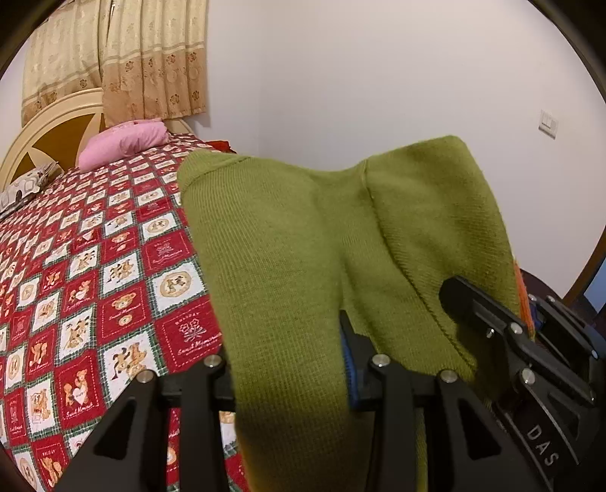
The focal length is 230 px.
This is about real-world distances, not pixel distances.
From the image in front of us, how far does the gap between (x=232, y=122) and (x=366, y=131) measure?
3.808ft

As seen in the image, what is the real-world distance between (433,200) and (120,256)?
466 millimetres

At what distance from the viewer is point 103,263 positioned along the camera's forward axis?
321mm

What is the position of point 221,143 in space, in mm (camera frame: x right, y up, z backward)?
(-557, 852, -1520)

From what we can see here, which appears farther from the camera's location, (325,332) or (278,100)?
(278,100)

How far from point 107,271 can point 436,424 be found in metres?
0.458

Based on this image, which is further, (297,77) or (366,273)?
(297,77)

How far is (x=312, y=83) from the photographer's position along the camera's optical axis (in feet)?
3.912

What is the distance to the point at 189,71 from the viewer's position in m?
1.137

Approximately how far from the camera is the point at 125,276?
1.006 ft

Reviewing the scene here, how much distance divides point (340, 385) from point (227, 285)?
5.4cm

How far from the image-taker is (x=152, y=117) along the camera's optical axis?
1.163 m

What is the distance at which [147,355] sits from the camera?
21.0 centimetres

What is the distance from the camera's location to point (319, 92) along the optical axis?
3.925ft

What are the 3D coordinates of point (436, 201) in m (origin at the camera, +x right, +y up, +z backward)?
(0.085, 0.034, -0.118)

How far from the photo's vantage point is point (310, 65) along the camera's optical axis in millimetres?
1124

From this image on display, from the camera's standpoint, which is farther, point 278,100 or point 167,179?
point 278,100
